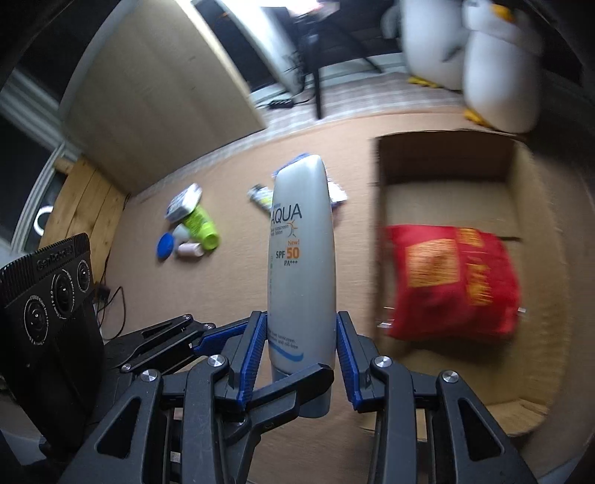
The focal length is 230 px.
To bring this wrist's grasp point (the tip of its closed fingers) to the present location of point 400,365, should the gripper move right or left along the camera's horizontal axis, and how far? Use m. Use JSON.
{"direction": "right", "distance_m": 0.037}

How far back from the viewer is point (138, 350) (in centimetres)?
11.4

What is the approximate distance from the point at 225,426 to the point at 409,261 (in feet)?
0.53

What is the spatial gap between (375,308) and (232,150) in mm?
415

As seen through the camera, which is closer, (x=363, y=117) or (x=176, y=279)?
(x=363, y=117)

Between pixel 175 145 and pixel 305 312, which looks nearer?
pixel 305 312

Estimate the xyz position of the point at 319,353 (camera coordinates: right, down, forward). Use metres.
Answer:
(0.010, 0.044, 0.100)

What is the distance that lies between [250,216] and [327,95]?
0.944 ft

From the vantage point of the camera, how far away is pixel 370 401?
0.06 m

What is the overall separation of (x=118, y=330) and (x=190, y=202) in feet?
1.24

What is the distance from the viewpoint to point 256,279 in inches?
11.11

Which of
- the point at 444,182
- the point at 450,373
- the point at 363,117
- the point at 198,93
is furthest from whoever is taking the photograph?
the point at 198,93

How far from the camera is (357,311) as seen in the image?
217 millimetres

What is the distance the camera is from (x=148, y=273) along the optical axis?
0.41 meters

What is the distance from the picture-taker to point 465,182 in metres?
0.20

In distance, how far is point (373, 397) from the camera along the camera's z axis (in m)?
0.06

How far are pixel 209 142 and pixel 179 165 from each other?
131 mm

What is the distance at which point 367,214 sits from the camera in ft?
0.81

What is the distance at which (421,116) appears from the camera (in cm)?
25.7

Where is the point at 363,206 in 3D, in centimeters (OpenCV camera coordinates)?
(7.5, -6.0, 25.3)

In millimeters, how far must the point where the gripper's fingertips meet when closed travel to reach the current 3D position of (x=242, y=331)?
37

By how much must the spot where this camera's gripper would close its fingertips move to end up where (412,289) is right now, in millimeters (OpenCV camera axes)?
(85, -13, 29)

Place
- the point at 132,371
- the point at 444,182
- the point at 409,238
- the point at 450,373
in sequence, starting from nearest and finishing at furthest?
the point at 450,373
the point at 132,371
the point at 409,238
the point at 444,182

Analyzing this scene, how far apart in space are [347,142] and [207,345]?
306 millimetres

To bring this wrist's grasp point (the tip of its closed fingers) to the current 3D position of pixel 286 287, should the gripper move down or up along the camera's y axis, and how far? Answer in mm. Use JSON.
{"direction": "up", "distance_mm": 23}

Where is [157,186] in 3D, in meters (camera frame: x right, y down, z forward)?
(-0.409, -0.206, 0.550)

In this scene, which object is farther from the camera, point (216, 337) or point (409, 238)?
point (409, 238)
